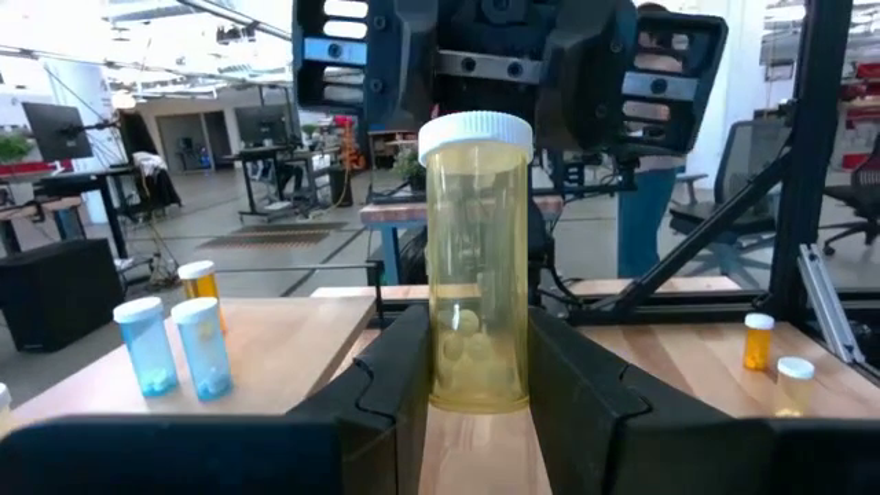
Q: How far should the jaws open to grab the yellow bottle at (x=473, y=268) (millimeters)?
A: 23 millimeters
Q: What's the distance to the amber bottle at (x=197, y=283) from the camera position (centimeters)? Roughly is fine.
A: 36 centimeters
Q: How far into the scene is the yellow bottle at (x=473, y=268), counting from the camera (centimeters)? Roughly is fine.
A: 10 centimeters
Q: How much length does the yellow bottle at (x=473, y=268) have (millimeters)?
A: 62 millimeters
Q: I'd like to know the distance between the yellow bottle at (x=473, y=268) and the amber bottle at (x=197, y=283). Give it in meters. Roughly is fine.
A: 0.33 meters
